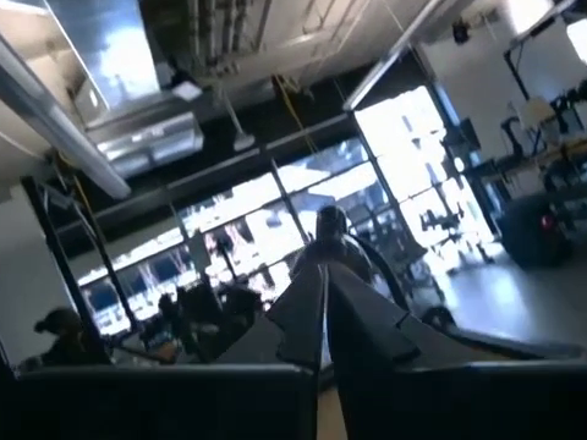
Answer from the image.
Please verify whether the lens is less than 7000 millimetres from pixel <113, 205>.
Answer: yes
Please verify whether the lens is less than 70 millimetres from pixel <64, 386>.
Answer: yes
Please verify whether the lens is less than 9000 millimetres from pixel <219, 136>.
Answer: yes
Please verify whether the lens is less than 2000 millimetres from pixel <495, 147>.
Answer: no
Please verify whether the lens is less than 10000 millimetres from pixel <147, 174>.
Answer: yes
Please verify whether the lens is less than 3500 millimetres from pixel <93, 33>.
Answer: yes
